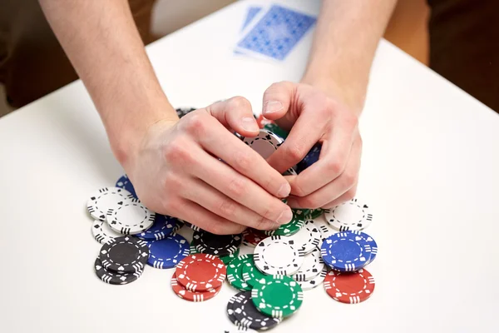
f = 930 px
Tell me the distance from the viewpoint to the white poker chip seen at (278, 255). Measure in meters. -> It's about 0.755m away.
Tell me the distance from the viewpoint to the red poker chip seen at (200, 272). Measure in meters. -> It's about 0.748m away.
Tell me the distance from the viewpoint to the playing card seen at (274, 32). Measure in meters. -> It's about 1.007m away.
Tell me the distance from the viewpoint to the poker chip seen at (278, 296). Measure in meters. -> It's about 0.722m away.
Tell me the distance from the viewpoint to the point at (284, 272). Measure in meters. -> It's about 0.745m away.
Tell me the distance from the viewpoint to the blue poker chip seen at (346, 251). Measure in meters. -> It's about 0.756m away.
